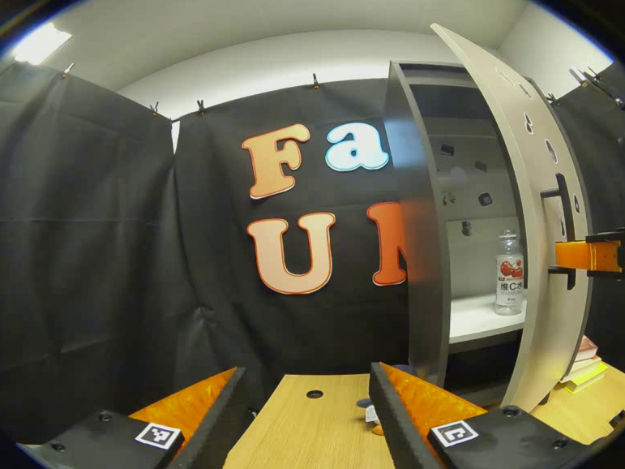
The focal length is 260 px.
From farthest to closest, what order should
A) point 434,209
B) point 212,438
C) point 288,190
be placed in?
point 288,190 → point 434,209 → point 212,438

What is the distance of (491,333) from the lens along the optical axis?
0.36 m

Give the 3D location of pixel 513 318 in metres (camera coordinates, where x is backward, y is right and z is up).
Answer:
(-0.393, 0.423, -0.188)

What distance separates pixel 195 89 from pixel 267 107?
1.998 ft

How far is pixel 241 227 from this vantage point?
1018mm

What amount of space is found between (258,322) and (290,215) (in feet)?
1.64

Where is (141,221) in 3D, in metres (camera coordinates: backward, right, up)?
(-0.789, -0.615, 0.065)

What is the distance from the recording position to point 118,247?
2.169ft

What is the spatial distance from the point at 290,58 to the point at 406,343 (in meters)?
1.70

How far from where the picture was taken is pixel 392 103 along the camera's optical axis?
1.870ft

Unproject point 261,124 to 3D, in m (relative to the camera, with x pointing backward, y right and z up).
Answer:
(-1.054, -0.223, 0.564)

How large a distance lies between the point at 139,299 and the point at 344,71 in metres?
1.46

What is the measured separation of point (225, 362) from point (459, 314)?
905mm

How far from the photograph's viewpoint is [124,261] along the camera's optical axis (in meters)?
0.67

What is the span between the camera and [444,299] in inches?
15.78

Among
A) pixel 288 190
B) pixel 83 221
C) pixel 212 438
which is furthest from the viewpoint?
pixel 288 190

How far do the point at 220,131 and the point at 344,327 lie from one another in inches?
43.53

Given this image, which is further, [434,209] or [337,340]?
[337,340]

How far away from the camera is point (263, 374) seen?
95.4cm

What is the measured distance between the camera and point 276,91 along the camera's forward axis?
1082 mm

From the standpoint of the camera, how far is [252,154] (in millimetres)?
1034

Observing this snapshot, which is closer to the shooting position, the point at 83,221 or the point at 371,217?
the point at 83,221

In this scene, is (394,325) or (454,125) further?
(394,325)
